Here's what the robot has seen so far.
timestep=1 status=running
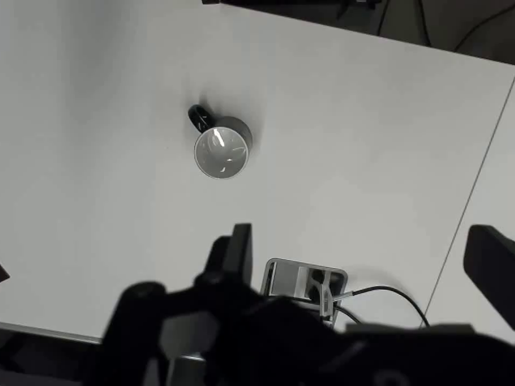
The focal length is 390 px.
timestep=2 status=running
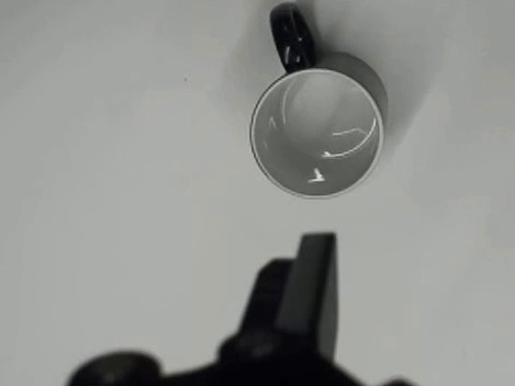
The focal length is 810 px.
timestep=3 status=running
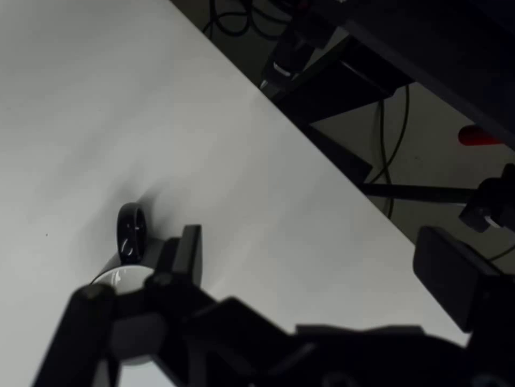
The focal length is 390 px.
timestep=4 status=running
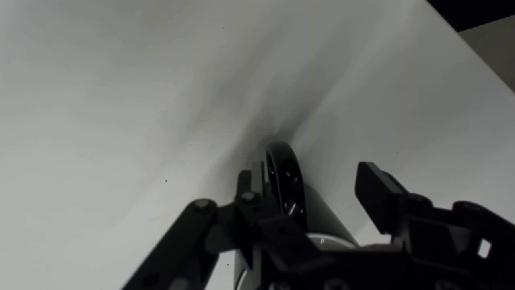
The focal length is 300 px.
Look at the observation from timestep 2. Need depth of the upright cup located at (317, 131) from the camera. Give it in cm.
Roughly 56.2 centimetres from the viewpoint.
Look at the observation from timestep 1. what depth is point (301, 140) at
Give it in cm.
Point (301, 140) sits about 67.8 centimetres away.
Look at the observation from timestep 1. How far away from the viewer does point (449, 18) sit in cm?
Around 122.7 centimetres.
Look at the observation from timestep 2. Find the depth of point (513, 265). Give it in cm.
Approximately 58.6 centimetres.
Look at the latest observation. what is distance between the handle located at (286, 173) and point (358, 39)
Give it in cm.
Roughly 13.7 centimetres.
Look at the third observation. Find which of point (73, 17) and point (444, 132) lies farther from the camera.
Point (444, 132) is the farther one.
